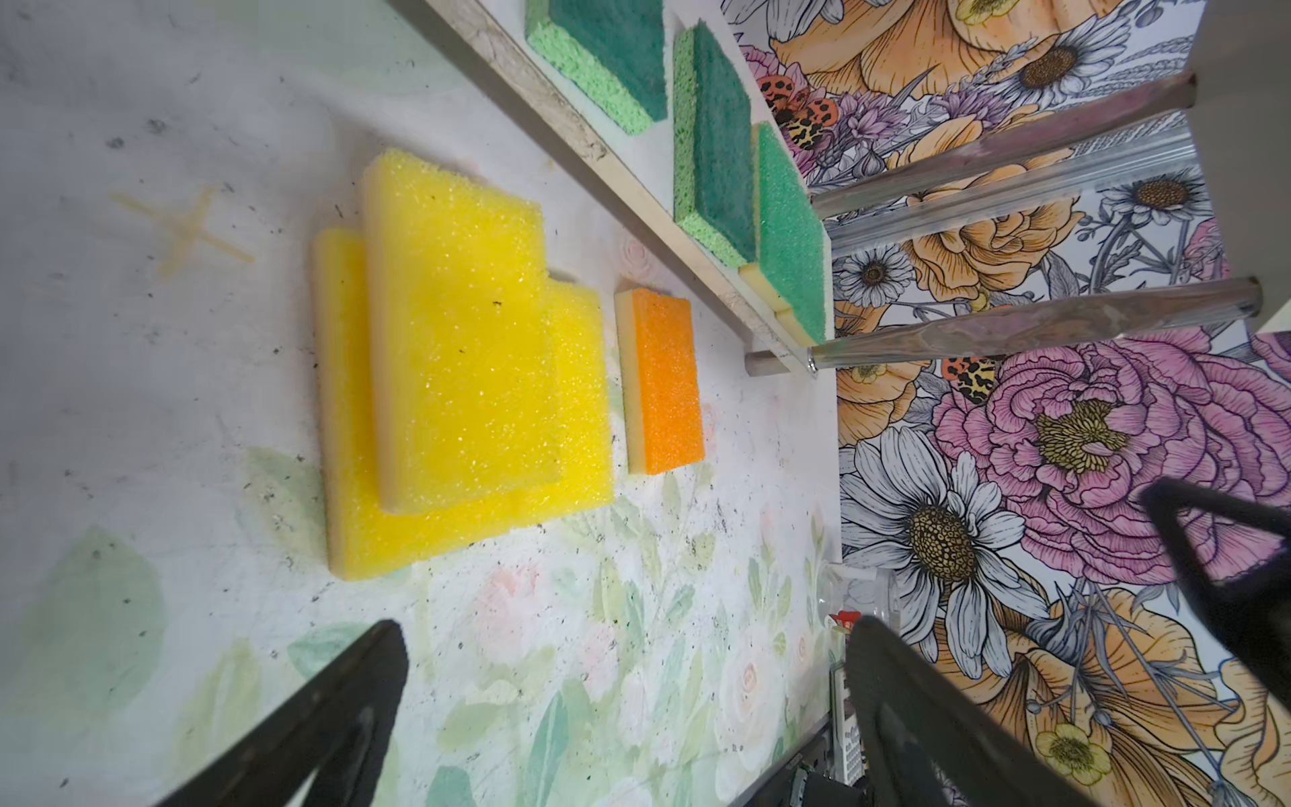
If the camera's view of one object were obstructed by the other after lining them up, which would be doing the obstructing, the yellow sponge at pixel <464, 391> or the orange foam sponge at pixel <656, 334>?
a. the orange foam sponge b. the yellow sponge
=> b. the yellow sponge
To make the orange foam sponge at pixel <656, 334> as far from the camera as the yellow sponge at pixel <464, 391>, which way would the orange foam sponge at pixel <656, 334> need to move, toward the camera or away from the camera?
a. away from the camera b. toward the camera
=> b. toward the camera
